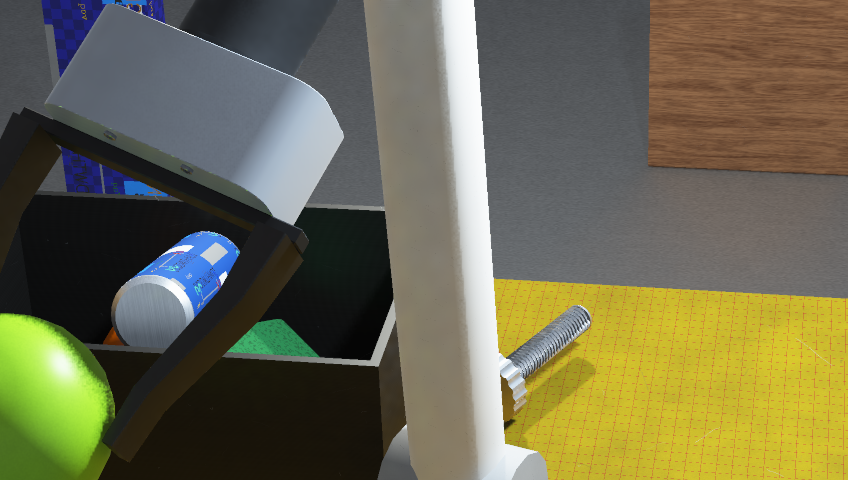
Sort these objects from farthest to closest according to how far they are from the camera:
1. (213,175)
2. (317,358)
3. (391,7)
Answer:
(317,358)
(391,7)
(213,175)

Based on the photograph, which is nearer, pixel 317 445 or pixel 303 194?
pixel 303 194

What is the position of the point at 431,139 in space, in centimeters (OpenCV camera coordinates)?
(0.4, -4.8, 98.6)

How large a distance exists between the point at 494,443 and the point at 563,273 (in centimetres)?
227.1

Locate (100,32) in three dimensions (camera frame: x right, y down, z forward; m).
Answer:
(-0.120, -0.077, 0.772)

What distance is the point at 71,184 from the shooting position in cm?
299.1

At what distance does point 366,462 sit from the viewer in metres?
1.247

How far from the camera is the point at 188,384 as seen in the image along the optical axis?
2.445ft

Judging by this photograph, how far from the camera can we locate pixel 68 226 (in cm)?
143.6

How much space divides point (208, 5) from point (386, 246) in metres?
0.637

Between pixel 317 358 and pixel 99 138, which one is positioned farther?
pixel 317 358

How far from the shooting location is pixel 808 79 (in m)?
3.549

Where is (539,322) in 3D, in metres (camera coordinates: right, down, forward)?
(0.082, 0.059, 1.486)

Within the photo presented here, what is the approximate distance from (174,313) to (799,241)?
228.5 cm

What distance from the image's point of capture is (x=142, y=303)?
4.177 ft

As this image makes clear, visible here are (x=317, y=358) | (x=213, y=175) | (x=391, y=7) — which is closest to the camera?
(x=213, y=175)

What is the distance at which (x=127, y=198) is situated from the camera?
1418 millimetres

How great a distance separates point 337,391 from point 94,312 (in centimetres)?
30.3

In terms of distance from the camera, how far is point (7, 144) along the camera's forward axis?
30.51 inches

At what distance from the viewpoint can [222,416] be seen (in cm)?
125.0

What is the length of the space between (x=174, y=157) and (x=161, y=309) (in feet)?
1.758

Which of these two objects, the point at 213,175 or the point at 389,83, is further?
the point at 389,83

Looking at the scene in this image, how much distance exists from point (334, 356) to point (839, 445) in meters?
0.352
